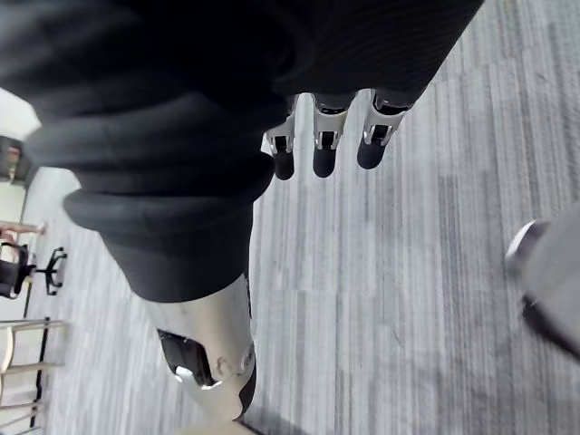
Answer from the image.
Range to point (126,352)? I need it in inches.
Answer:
50.8 inches
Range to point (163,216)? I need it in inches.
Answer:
2.1 inches
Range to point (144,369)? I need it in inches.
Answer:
45.5 inches
